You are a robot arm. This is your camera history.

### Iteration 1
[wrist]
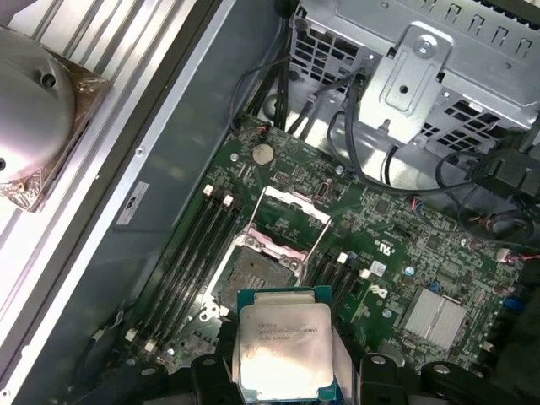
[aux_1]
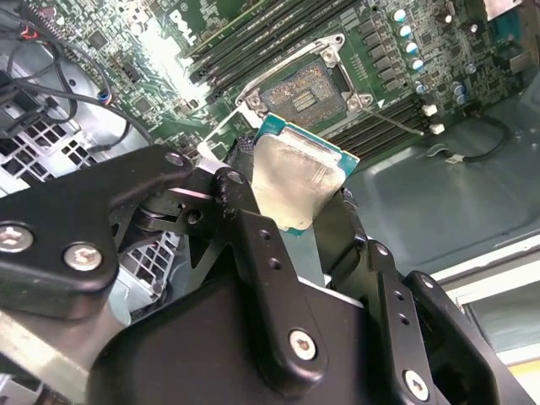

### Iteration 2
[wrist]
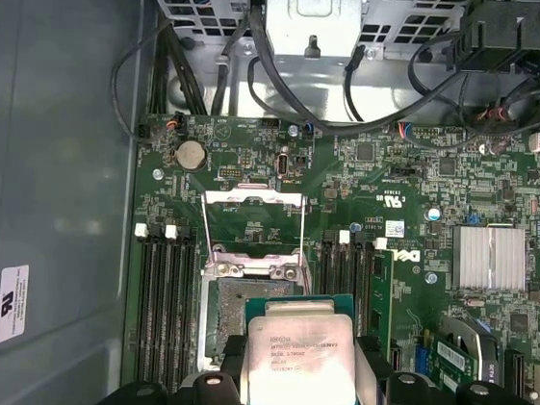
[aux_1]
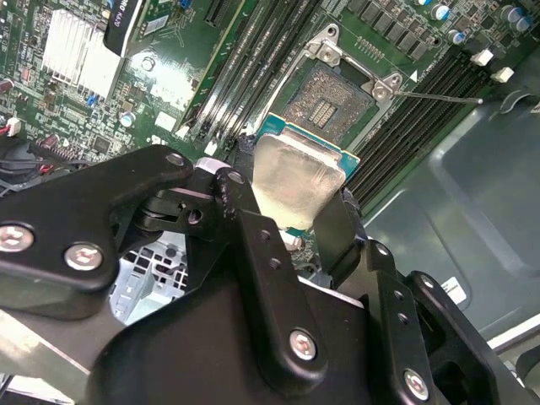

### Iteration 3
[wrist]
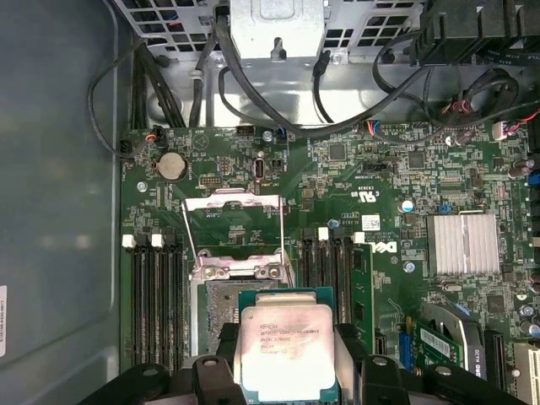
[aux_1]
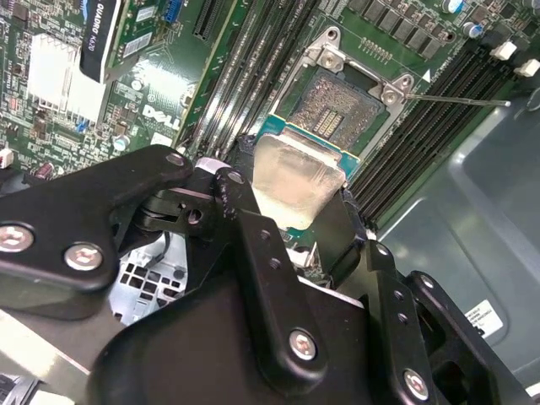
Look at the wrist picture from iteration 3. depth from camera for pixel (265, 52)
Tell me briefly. 6.7 inches or so.
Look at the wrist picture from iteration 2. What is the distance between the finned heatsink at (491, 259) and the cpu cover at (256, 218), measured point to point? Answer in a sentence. They're about 6.3 inches apart.
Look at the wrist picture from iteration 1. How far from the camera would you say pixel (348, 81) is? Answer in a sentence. The depth is 11.7 inches.
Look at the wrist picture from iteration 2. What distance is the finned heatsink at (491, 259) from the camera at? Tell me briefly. Roughly 9.7 inches from the viewpoint.
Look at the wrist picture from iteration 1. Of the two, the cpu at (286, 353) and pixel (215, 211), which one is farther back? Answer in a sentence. It would be pixel (215, 211).
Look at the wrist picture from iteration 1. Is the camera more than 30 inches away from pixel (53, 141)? no
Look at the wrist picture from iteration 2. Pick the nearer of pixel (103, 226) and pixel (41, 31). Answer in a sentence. Pixel (41, 31) is closest.
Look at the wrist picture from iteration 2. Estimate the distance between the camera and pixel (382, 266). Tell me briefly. 9.4 inches or so.
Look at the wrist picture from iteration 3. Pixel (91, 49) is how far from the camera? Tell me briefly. Estimated at 8.5 inches.
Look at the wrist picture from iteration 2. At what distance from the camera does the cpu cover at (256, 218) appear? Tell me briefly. Roughly 10.6 inches.
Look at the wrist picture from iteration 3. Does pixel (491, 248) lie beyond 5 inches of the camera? yes
